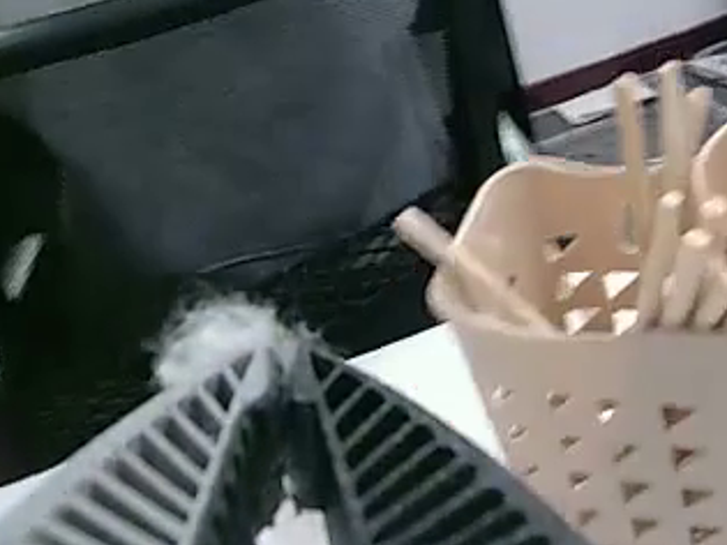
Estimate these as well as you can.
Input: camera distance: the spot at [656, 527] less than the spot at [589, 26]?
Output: yes
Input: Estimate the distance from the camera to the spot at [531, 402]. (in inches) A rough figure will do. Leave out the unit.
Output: 11
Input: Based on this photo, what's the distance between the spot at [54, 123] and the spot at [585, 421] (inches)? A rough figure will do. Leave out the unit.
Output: 20
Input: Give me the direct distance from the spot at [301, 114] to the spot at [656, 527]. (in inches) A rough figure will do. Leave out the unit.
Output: 19
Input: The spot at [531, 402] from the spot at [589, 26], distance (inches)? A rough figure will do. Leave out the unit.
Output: 79
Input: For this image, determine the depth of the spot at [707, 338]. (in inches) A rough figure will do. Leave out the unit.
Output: 9
